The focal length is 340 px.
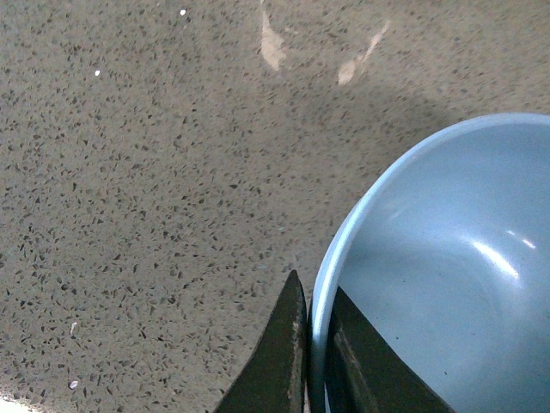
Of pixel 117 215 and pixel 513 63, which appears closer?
pixel 117 215

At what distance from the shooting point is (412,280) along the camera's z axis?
0.136 m

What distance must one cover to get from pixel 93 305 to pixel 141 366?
3.2cm

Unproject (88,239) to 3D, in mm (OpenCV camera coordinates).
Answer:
(-80, 12, 146)

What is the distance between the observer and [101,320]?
139mm

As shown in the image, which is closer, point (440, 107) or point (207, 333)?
point (207, 333)

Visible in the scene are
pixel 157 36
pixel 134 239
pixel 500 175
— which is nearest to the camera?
pixel 500 175

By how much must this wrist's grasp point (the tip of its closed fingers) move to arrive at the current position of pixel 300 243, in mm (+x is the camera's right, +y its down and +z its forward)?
(3, -7, 53)

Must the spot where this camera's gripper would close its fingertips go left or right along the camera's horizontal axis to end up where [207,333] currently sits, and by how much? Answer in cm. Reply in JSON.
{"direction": "left", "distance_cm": 3.7}

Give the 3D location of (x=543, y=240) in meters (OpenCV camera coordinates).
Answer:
(0.106, 0.011, 0.134)

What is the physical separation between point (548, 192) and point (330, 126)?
0.304ft

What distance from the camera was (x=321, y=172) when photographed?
0.164 m

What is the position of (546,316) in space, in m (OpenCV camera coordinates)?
(0.108, 0.041, 0.135)

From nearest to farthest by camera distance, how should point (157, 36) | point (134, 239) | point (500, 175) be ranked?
point (500, 175), point (134, 239), point (157, 36)

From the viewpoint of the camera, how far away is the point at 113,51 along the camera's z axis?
0.555 feet

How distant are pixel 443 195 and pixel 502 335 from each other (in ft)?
0.206

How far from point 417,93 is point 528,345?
12.7 cm

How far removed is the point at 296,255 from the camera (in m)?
0.153

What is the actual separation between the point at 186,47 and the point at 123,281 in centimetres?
11.8

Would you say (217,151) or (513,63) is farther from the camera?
(513,63)

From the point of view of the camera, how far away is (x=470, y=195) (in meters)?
0.132

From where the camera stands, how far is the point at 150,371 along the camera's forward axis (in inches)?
5.37

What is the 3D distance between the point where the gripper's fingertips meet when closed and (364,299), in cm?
4.2

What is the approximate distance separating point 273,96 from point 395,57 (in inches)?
2.85

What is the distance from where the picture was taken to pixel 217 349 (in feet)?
0.461

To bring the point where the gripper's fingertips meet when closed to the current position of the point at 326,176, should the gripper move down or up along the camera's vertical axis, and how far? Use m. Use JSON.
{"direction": "up", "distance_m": 0.038}

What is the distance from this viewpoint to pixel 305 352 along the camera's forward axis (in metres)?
0.079
